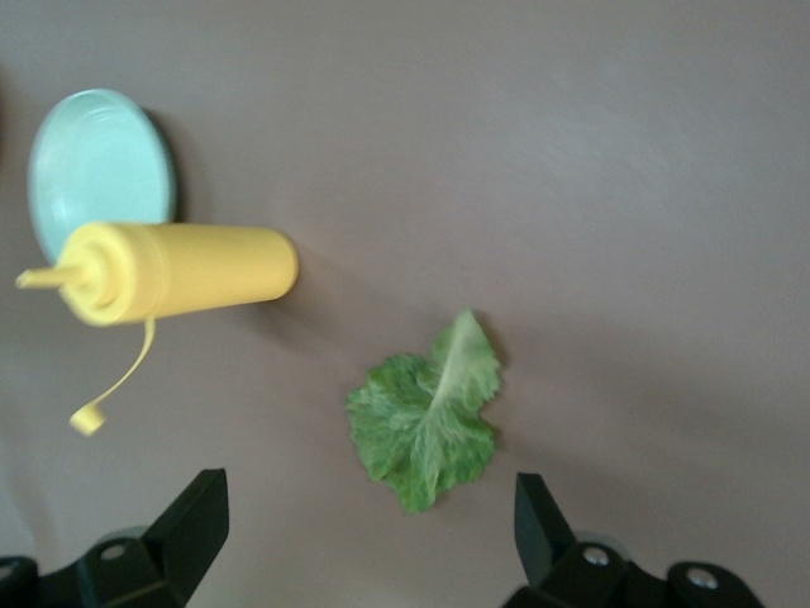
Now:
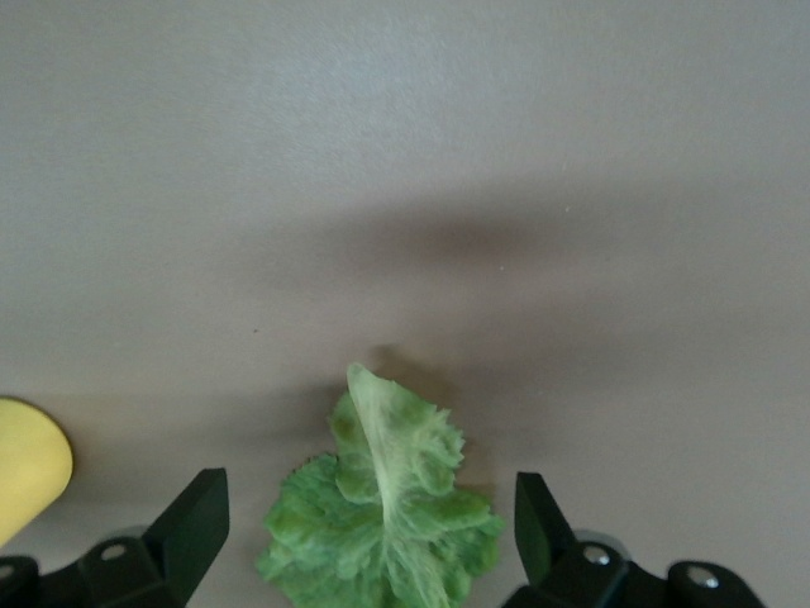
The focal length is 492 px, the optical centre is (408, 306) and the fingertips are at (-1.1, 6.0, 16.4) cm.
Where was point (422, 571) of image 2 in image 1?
[432, 452]
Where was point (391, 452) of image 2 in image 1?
[457, 365]
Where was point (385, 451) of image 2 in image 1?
[454, 362]
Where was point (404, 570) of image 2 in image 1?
[423, 444]
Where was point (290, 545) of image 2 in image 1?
[373, 391]
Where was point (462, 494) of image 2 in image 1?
[480, 422]
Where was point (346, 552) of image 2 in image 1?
[400, 412]
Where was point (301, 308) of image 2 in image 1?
[454, 267]
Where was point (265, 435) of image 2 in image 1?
[393, 327]
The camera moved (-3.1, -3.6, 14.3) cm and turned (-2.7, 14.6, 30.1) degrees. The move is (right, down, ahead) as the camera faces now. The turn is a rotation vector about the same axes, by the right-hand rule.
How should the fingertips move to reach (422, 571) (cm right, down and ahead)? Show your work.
Match in image 1: (432, 452)
Lens distortion: small
Without the rotation = (432, 452) rotated by (2.7, -14.6, -30.1) degrees = (376, 429)
Shift in y = 429 − 571 = -142 px
Pixels from centre = 429 − 306 = 123 px
Depth = (focal length × move down − pixels from centre × move ahead) / shift = (492 × (-3.6) − 123 × 14.3) / (-142) = (-1771.2 − 1758.9) / (-142) = -3530.1 / (-142) = 24.9 cm
Right of the camera ≈ 0.7 cm
Down from the camera ≈ 13.6 cm
Offset = (right, down, depth) − fingertips = (0.7, 13.6, 24.9) − (-1.1, 6.0, 16.4) = (1.8, 7.6, 8.5) cm
Between the fingers? no
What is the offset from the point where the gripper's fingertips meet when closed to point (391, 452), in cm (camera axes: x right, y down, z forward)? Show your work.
Match in image 1: (457, 365)
Lens distortion: small
Without the rotation = (457, 365) rotated by (2.7, -14.6, -30.1) degrees = (354, 342)
Shift in y = 342 − 452 = -110 px
Pixels from centre = 342 − 306 = 36 px
Depth = (focal length × move down − pixels from centre × move ahead) / shift = (492 × (-3.6) − 36 × 14.3) / (-110) = (-1771.2 − 514.8) / (-110) = -2286 / (-110) = 20.8 cm
Right of the camera = (x − centre x) × depth / focal length = (391 − 408) × 20.8 / 492 = -0.7 cm
Down from the camera = (y − centre y) × depth / focal length = (452 − 306) × 20.8 / 492 = 6.2 cm
Offset = (right, down, depth) − fingertips = (-0.7, 6.2, 20.8) − (-1.1, 6.0, 16.4) = (0.4, 0.2, 4.4) cm
Between the fingers? no
